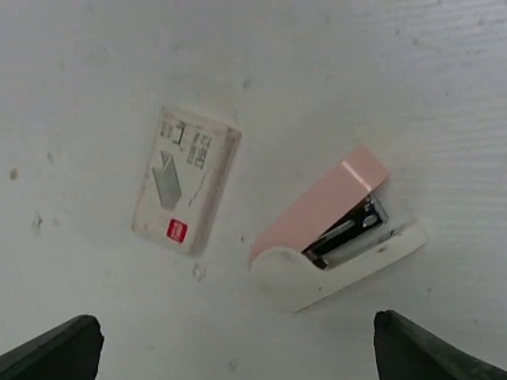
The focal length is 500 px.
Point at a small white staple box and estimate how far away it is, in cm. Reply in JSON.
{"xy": [193, 146], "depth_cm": 20.2}
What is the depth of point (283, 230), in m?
0.193
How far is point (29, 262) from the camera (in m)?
0.260
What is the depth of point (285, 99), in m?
0.201
